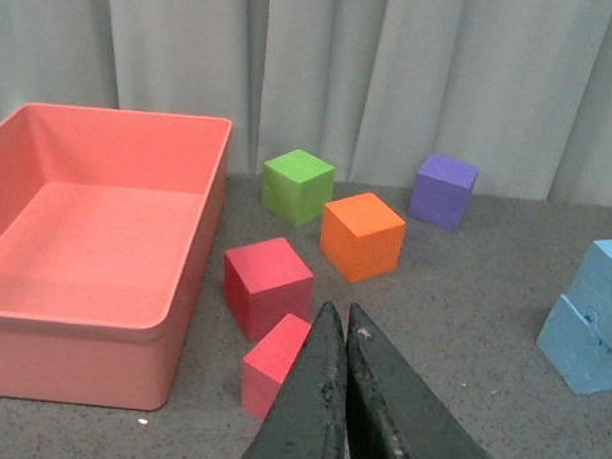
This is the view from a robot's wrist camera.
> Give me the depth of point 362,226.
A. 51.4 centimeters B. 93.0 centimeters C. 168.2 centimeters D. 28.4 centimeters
A
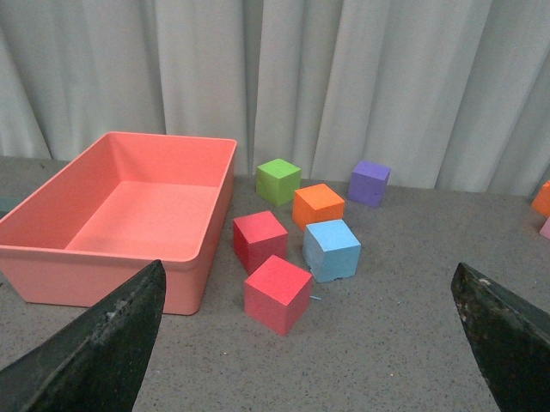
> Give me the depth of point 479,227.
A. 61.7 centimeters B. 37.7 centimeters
A
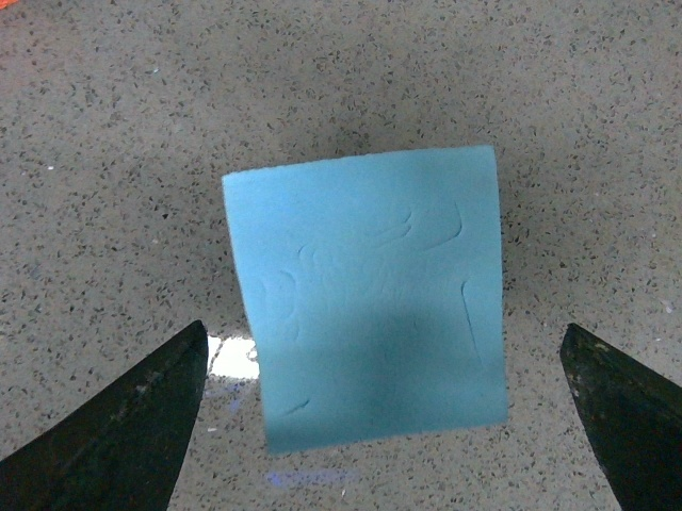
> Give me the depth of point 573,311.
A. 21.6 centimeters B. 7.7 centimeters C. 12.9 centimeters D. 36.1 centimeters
A
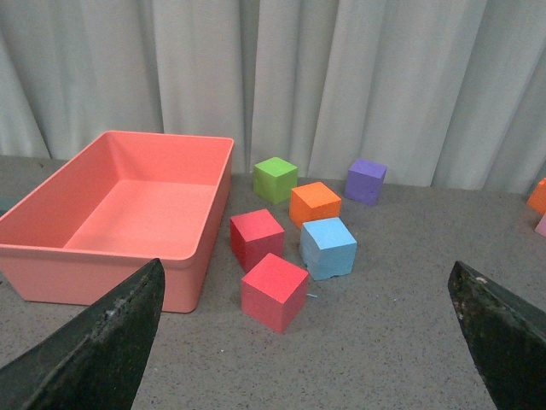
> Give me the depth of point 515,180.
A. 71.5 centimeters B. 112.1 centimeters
A
